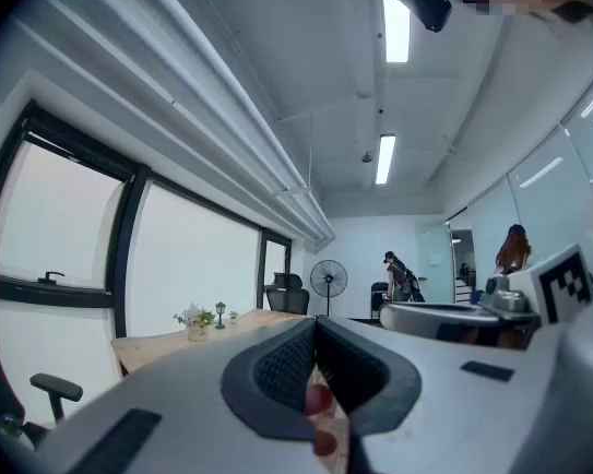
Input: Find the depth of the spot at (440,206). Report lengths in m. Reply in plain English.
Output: Depth: 2.99 metres.
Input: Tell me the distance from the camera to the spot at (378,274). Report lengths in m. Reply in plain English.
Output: Roughly 3.22 metres from the viewpoint.
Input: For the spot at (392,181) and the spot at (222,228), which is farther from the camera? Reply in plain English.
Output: Looks like the spot at (392,181).
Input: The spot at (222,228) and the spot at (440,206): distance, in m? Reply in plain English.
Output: 4.41 metres or so.
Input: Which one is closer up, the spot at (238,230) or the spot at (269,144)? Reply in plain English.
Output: Pretty sure it's the spot at (269,144).
